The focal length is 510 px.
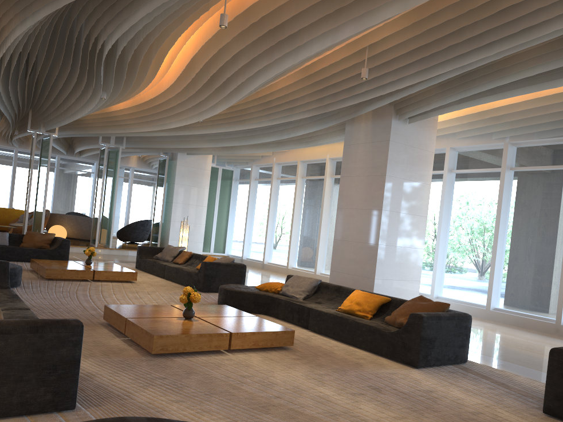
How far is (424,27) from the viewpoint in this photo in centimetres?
607

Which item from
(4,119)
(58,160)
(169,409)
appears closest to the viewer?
(169,409)

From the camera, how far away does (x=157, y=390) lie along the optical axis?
3.77 m

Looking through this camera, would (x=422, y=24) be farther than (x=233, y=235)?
No

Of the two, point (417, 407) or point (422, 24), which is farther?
point (422, 24)

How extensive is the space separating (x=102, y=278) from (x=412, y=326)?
626 centimetres

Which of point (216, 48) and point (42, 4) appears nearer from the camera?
point (42, 4)

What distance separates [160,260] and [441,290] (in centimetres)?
646

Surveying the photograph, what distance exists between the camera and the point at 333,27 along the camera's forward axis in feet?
18.6

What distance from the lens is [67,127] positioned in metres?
15.4

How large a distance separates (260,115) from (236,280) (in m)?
3.52

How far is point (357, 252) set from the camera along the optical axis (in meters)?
9.46

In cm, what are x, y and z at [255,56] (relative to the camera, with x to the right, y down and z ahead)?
(-35, -213, 716)

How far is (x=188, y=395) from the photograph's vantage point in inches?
146

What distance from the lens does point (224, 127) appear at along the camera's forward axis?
12.2 meters

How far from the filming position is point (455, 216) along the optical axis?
10.9 meters

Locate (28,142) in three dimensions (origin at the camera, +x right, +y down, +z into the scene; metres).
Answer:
(-10.22, -2.73, 21.05)

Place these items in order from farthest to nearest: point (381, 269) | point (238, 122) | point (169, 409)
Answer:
point (238, 122), point (381, 269), point (169, 409)

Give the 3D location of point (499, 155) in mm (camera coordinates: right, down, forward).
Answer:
(4414, -1123, 10210)

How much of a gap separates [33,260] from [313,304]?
5956 millimetres

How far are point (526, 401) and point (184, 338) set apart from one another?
317 centimetres

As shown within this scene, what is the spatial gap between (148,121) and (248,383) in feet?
33.3

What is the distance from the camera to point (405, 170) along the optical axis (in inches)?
369
